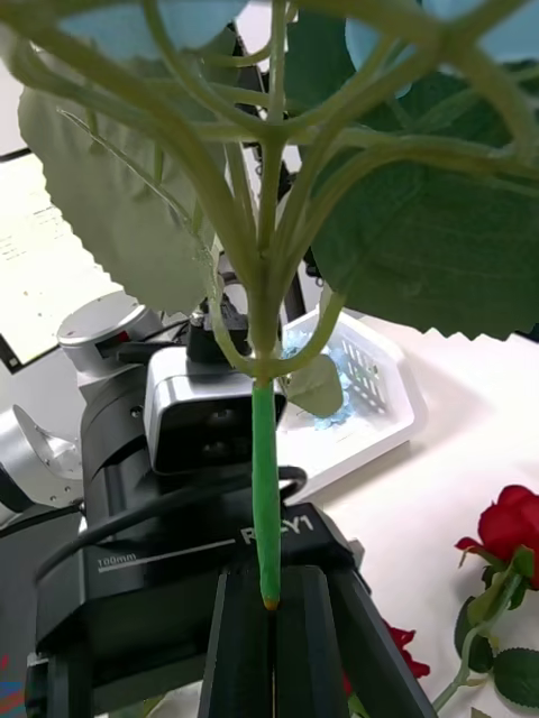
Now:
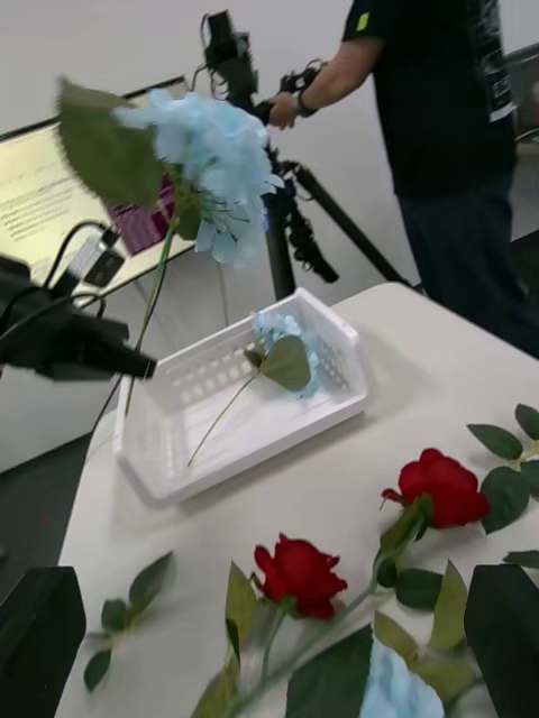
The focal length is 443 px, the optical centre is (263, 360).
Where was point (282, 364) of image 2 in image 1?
[309, 387]
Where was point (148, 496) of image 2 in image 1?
hidden
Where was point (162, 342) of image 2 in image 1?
hidden
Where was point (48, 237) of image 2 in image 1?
[46, 262]
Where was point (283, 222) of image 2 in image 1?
hidden
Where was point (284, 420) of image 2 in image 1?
[315, 451]
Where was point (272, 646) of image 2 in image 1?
out of view
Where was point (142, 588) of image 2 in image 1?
hidden
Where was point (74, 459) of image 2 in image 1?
hidden
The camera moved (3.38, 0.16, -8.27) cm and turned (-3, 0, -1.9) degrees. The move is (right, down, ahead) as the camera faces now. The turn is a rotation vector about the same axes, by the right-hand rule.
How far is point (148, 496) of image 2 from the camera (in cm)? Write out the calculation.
Match in image 1: hidden, so can't triangulate
Depth by eye ≈ 58.7 cm
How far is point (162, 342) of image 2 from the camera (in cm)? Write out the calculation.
Match in image 1: hidden, so can't triangulate
Depth by eye ≈ 229.9 cm
